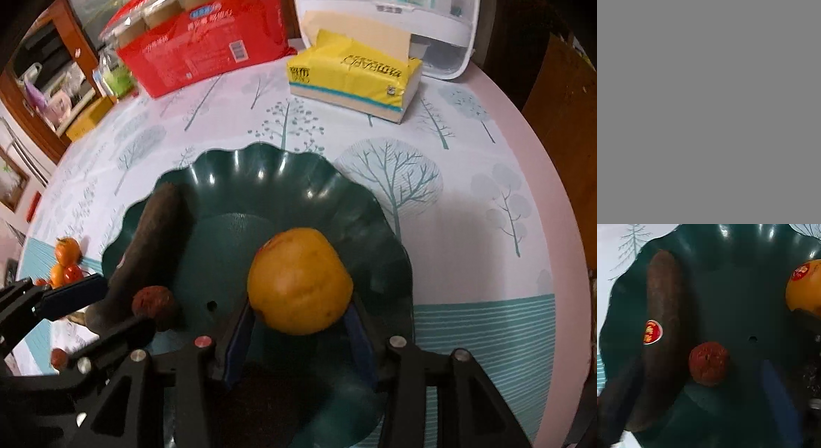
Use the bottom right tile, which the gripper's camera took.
For the small red fruit at <709, 364>, the width is 2.7 cm.
From where the picture was taken, the small red fruit at <709, 364> is about 13.9 cm away.
In camera coordinates, the brown banana at <664, 321> has a depth of 14.4 cm.
